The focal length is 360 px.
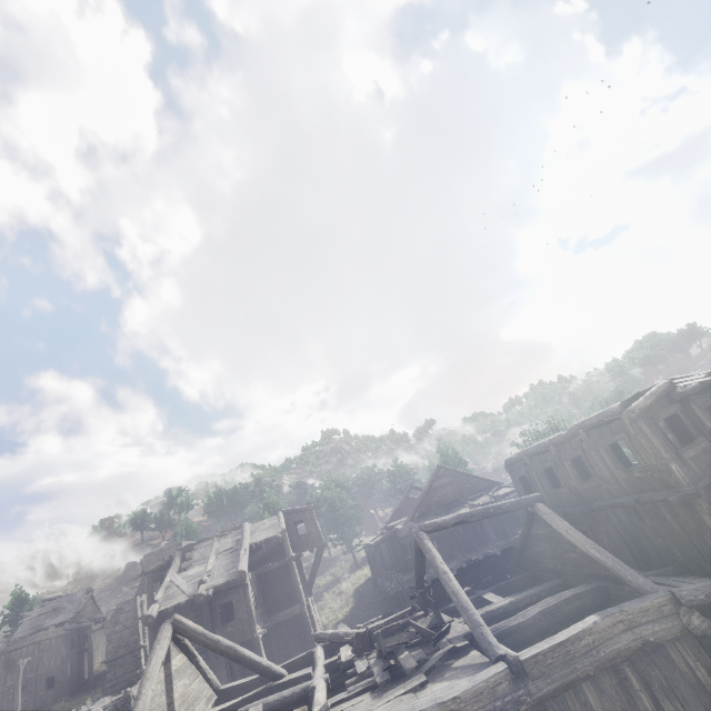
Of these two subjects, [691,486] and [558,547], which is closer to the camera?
[691,486]

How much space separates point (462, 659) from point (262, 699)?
22.2ft

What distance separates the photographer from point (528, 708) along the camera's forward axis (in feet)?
25.6

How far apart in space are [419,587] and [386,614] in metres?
2.12

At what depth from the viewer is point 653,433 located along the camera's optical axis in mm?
11594

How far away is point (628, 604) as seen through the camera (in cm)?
899

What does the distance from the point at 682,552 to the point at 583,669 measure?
620 centimetres

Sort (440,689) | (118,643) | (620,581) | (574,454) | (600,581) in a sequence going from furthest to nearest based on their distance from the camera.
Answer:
(118,643), (574,454), (600,581), (620,581), (440,689)

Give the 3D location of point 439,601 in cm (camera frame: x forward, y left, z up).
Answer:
(1619, -382, -1120)

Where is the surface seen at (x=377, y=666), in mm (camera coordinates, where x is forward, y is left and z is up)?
(10555, -643, -9219)

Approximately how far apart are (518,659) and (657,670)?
317 cm

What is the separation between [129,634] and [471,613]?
35.0 meters

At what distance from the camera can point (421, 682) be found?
29.3 feet

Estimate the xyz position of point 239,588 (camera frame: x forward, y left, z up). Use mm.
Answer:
(19906, 6501, -13032)

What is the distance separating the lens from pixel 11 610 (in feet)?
195

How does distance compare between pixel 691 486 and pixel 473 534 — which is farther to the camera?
pixel 473 534

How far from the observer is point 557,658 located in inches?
326

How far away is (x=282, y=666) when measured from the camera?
14820mm

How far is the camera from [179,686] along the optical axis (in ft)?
38.7

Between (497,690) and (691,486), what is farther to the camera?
(691,486)

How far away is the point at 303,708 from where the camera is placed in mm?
19625

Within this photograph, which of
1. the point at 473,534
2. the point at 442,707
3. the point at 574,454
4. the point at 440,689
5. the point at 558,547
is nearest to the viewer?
the point at 442,707

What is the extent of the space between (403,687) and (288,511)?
18509 mm
